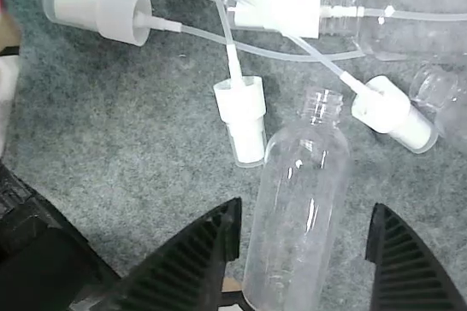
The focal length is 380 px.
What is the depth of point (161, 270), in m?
0.097
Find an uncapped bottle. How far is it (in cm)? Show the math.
Pixel: (299, 193)
Endpoints: (257, 196), (342, 212)
Span in pixels = sqrt((342 - 257)^2 + (212 - 196)^2) = 86 px
Physical span ≈ 4.7 cm
Distance = focal length * physical span / span in pixels = 380 * 4.7 / 86 = 20.8 cm
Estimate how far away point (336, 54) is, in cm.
19.3
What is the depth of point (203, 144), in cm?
20.6
